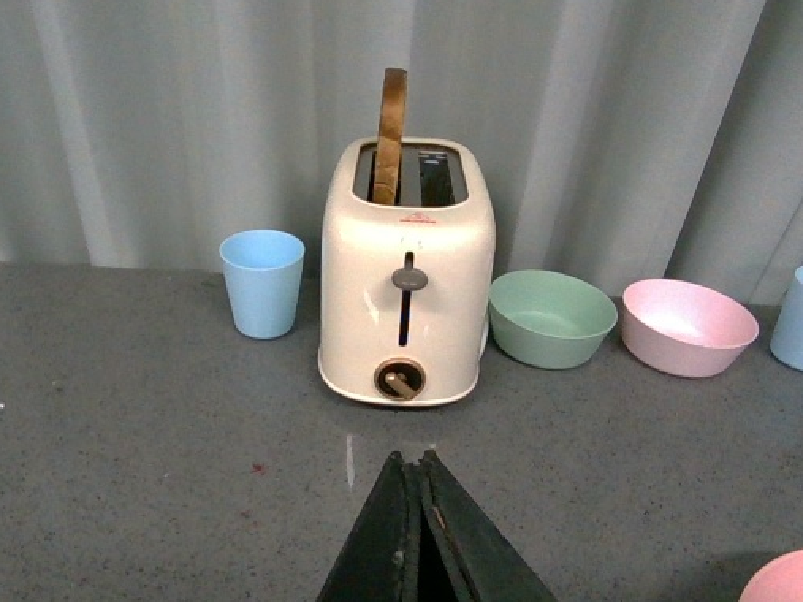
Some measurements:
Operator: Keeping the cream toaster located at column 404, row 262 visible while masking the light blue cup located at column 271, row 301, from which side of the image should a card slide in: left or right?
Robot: Left
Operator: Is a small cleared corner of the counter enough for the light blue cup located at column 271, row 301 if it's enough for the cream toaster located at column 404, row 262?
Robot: Yes
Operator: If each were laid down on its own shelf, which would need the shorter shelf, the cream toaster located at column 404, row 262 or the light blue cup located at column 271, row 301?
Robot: The light blue cup
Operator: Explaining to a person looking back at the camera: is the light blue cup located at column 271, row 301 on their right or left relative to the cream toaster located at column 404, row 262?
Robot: Right
